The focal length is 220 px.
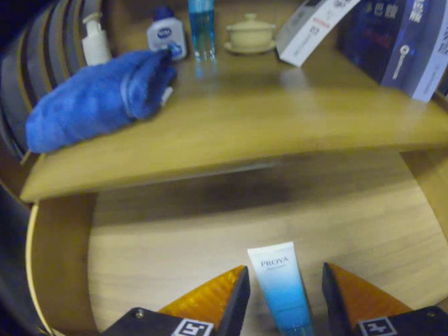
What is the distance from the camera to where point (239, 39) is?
0.281 metres

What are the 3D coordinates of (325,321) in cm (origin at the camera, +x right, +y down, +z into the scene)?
(8.3, 16.9, 14.1)

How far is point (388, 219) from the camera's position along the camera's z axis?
195 mm

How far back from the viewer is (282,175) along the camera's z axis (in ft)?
0.868

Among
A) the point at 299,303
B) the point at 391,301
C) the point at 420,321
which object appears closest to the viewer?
the point at 420,321

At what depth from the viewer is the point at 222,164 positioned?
146mm

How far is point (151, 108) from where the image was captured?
0.190 metres

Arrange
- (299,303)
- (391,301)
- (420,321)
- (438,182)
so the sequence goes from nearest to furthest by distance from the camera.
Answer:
1. (420,321)
2. (391,301)
3. (299,303)
4. (438,182)

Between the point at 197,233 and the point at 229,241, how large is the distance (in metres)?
0.039

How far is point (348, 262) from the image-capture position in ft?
0.580

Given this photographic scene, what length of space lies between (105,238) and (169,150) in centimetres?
19.8

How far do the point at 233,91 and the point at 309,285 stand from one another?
0.784 feet

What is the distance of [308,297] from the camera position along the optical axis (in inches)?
6.43

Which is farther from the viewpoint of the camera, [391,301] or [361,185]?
[361,185]

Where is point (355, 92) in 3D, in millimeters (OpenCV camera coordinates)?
(138, -103, 199)

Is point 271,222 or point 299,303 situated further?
point 271,222

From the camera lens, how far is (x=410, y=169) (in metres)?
0.228

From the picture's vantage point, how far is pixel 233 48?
0.992ft

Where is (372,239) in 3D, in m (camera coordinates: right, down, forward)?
(0.158, 0.090, 0.186)

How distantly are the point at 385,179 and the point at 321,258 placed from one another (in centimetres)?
15.5

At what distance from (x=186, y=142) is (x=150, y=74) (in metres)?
0.090

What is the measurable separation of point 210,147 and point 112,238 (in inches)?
8.36
